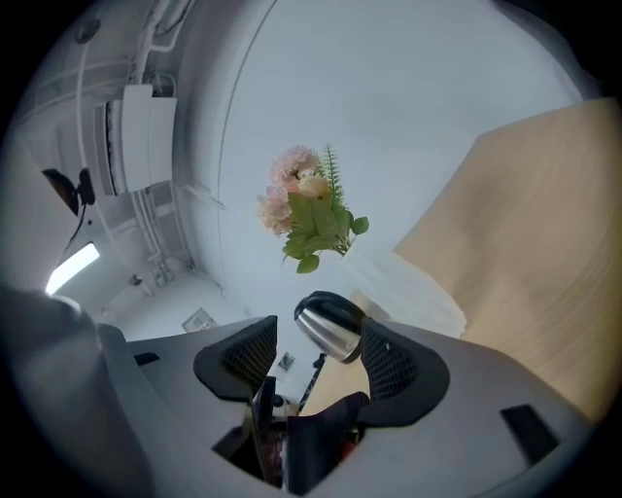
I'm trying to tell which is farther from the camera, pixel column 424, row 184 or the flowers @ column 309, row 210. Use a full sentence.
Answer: For pixel column 424, row 184 versus the flowers @ column 309, row 210, the deeper object is pixel column 424, row 184.
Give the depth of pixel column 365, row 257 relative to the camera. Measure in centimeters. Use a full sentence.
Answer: Pixel column 365, row 257 has a depth from the camera of 15.5 cm.
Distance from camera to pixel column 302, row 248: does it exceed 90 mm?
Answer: Yes.
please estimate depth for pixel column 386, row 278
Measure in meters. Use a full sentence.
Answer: Pixel column 386, row 278 has a depth from the camera of 0.150 m.
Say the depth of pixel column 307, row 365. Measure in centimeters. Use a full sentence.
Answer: Pixel column 307, row 365 appears at a camera distance of 203.1 cm.
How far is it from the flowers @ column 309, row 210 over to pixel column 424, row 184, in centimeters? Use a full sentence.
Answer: The segment joining the flowers @ column 309, row 210 and pixel column 424, row 184 has a length of 57.7 cm.
